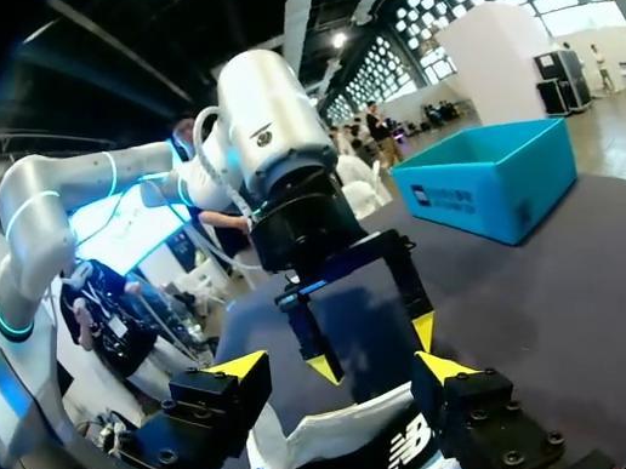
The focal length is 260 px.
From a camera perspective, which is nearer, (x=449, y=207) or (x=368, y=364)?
(x=368, y=364)

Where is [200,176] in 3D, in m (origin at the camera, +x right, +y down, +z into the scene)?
(-0.146, -0.077, 0.303)

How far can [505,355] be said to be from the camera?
189 millimetres

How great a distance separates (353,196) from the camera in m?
1.623

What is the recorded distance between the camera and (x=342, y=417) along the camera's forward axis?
151 mm

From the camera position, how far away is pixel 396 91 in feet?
21.179

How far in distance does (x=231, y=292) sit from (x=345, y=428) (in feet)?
13.906

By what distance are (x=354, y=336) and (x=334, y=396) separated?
0.367 ft

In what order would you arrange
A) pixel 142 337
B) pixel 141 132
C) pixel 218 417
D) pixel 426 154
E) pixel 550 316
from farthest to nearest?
1. pixel 141 132
2. pixel 142 337
3. pixel 426 154
4. pixel 550 316
5. pixel 218 417

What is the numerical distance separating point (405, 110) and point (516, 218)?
7.550m

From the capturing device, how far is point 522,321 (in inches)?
8.12

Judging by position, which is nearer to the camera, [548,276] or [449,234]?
[548,276]

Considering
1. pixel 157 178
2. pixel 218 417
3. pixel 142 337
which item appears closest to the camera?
pixel 218 417

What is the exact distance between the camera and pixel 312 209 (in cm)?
16.2

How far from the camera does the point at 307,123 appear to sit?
22.4 centimetres

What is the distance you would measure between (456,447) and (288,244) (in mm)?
135

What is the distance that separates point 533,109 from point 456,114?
3062mm

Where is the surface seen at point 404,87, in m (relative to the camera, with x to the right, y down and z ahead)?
(2.515, -4.406, 6.281)

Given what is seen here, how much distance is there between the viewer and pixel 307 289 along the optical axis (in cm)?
23.2

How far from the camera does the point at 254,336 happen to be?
1.853 ft

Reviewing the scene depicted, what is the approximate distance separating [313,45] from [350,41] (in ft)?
4.198

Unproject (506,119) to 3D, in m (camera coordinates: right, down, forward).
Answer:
(3.749, -2.488, 3.665)

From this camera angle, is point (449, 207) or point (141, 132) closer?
point (449, 207)
